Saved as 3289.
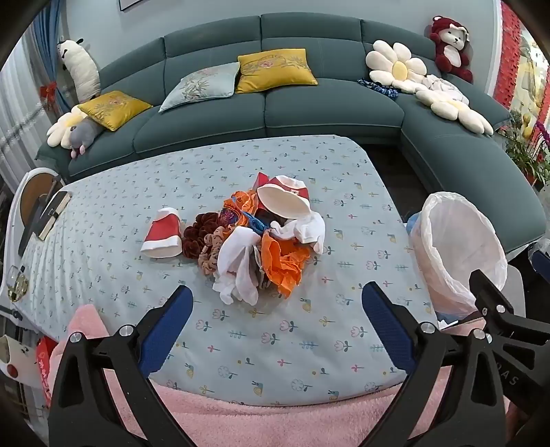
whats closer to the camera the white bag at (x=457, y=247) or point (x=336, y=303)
point (x=336, y=303)

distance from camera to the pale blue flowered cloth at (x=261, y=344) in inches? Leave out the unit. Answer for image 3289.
9.7

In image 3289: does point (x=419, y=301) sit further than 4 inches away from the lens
Yes.

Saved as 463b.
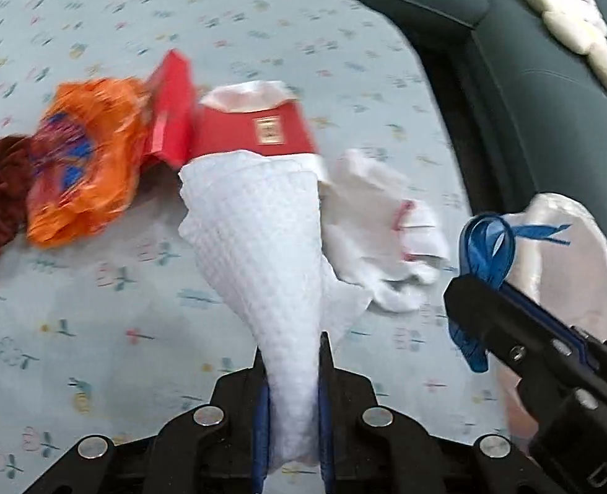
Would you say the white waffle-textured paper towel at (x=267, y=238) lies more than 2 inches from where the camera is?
Yes.

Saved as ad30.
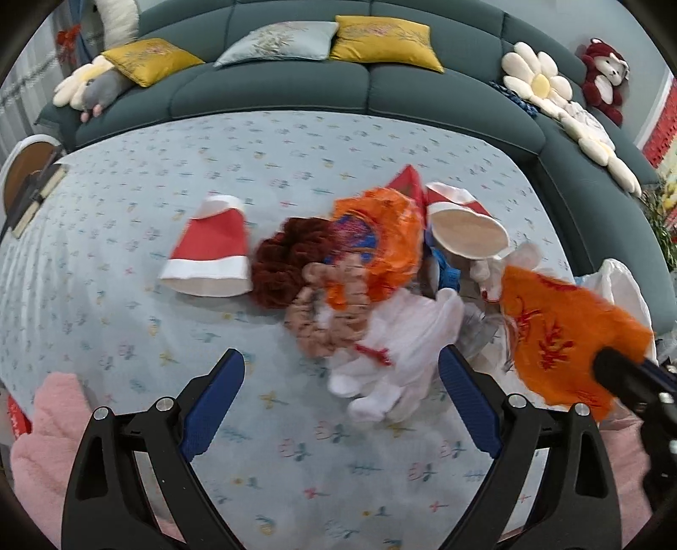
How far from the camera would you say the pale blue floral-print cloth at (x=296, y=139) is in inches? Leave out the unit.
13.4

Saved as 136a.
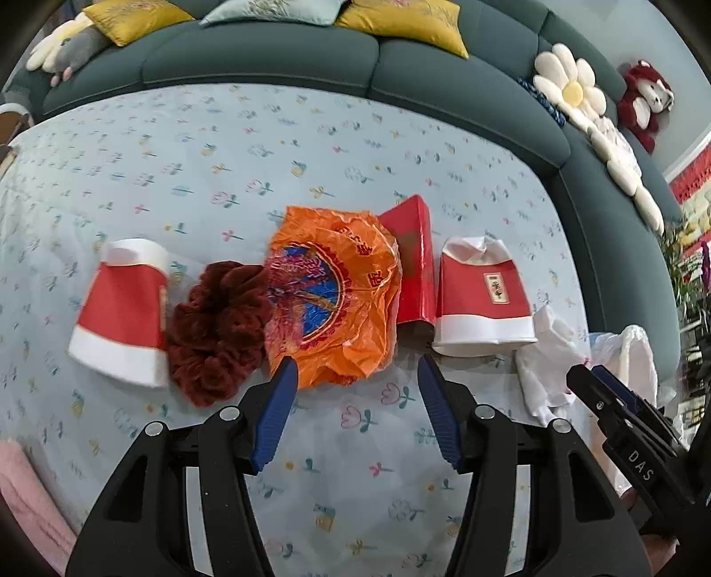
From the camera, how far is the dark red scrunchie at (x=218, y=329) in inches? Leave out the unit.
5.5

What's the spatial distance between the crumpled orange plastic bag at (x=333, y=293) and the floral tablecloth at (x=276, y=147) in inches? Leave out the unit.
6.6

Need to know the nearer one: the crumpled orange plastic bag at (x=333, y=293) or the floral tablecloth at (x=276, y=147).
crumpled orange plastic bag

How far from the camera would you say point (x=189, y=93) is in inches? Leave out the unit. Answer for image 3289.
34.7

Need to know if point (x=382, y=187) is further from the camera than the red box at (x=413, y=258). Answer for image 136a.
Yes.

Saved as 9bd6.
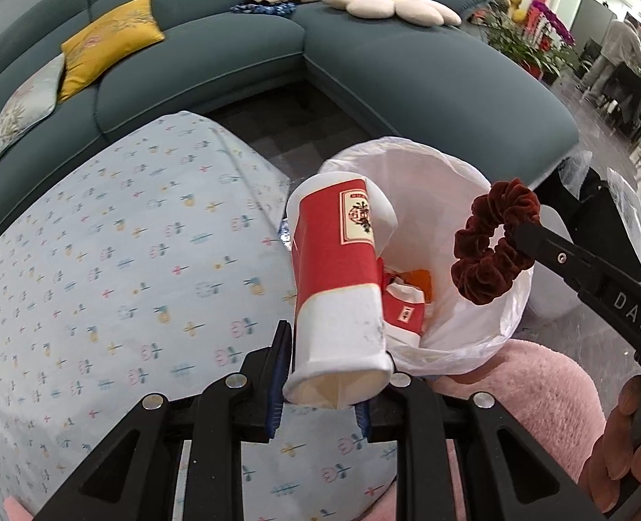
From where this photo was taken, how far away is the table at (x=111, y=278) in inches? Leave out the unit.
9.8

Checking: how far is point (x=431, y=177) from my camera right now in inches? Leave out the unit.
13.2

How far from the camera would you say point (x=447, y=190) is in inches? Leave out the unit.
13.2

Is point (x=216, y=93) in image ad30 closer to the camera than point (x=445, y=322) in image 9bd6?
No.

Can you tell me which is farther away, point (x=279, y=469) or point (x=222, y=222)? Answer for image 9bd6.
point (x=222, y=222)

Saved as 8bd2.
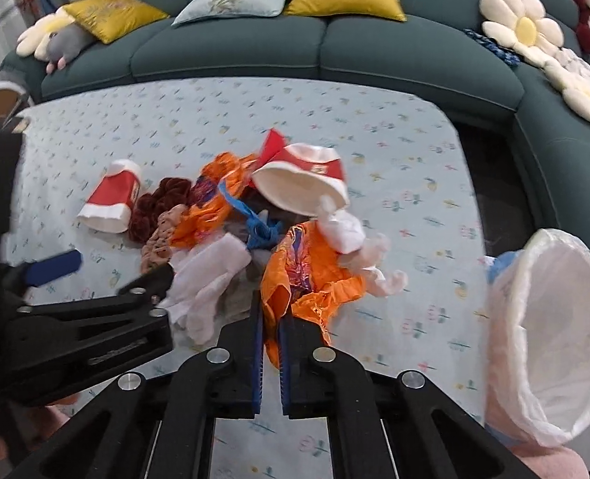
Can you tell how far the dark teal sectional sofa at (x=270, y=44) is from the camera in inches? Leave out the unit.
28.5

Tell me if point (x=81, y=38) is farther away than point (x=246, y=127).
Yes.

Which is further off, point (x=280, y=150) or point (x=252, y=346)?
point (x=280, y=150)

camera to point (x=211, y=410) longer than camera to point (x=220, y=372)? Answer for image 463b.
No.

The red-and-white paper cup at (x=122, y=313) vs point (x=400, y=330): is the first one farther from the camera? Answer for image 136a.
No.

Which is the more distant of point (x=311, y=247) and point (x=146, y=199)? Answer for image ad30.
point (x=146, y=199)

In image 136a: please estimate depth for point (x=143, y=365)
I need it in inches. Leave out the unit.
4.3

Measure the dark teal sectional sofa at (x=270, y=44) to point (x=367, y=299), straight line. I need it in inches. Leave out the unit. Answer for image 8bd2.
31.9

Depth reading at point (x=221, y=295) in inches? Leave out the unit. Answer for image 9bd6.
9.7

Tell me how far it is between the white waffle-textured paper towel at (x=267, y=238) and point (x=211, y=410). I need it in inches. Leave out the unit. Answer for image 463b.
2.1

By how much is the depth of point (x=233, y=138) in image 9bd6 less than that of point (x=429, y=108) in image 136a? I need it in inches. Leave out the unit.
6.2

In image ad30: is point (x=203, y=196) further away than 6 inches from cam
Yes.

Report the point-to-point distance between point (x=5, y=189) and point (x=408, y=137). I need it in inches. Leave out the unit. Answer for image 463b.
12.4

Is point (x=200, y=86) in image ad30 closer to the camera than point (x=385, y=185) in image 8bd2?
No.

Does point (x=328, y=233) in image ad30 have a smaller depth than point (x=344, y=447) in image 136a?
No.

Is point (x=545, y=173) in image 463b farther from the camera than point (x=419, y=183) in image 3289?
No.

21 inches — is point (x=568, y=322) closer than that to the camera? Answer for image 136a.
Yes.

